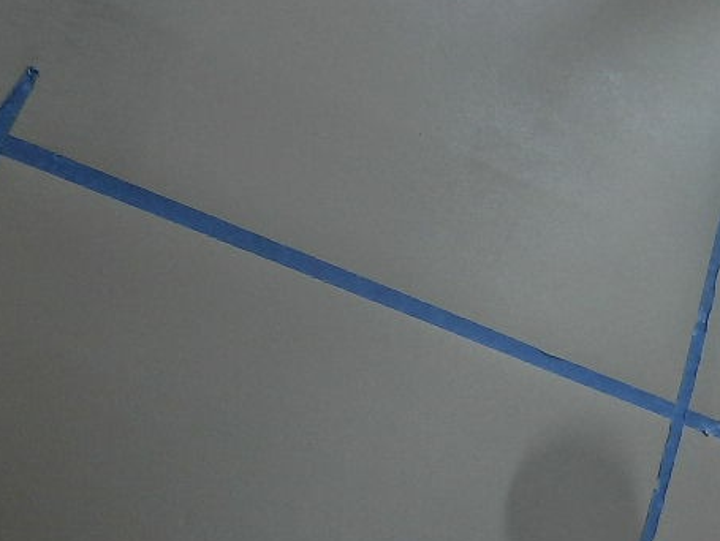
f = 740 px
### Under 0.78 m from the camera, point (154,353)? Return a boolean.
True

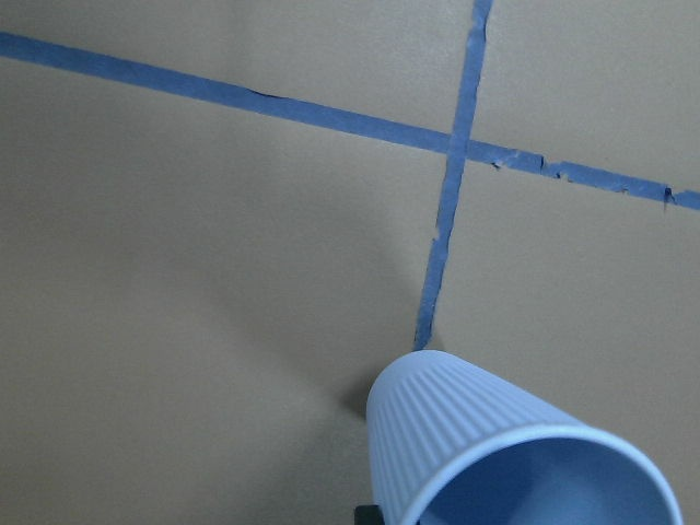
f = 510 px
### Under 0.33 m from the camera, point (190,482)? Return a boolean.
True

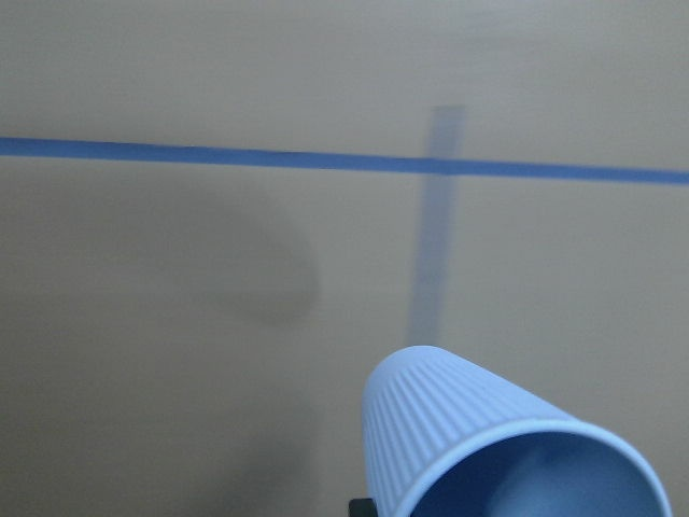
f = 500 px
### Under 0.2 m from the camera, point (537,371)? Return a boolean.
False

